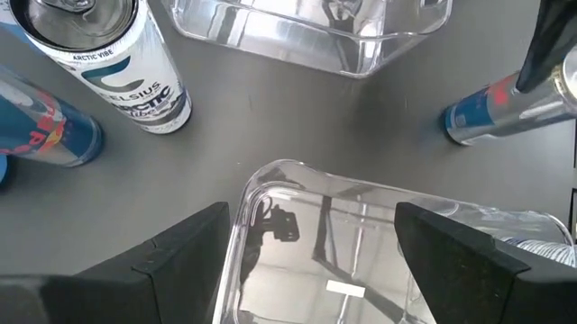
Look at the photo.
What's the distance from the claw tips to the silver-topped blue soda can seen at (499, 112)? approx. 9.6 in
